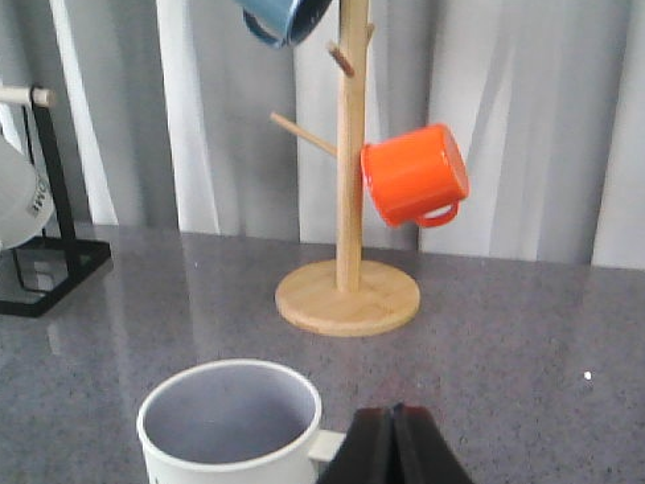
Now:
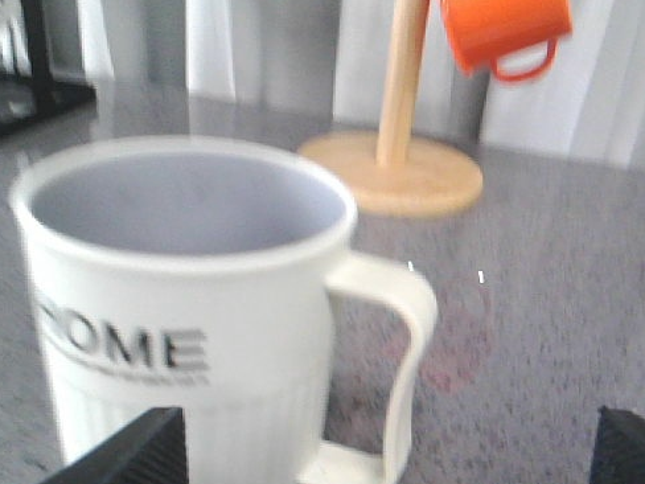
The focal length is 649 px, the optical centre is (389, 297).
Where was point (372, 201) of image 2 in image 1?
[336, 328]
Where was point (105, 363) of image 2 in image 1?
out of view
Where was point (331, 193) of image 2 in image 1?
[307, 391]
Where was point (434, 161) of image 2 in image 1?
[381, 283]
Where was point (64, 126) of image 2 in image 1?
[91, 284]
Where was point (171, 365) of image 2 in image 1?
out of view
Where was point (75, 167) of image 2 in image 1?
[161, 396]
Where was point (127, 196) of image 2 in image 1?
[187, 401]
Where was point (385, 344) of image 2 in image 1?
hidden
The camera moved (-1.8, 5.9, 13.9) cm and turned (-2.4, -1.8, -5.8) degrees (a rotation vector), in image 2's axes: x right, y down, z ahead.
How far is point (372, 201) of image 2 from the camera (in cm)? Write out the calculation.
Same point in image 1: (336, 328)
Lens distortion: small
Without the rotation = (336, 328) rotated by (2.4, 1.8, 5.8) degrees = (355, 296)
Parallax in y = 296 - 201 = 95 px
Pixels from centre = 296 - 297 = -1 px
Depth = (focal length × move down - pixels from centre × move ahead) / parallax = (649 × 5.9 - (-1) × 13.9) / 95 = (3829.1 - (-13.9)) / 95 = 3843 / 95 = 40.5 cm
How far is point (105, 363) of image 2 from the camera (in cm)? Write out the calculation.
Same point in image 1: out of view, so can't triangulate
Depth by eye ≈ 15.0 cm
